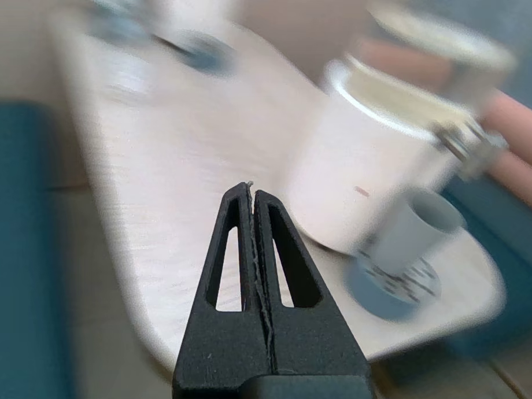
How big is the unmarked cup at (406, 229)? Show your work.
Actual span ≈ 13.0 cm
Endpoints: (369, 258), (446, 200)
Span in pixels = sqrt((446 - 369)^2 + (258 - 200)^2) = 96 px
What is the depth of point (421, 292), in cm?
53.8
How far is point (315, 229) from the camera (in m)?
0.602
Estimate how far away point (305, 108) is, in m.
1.014
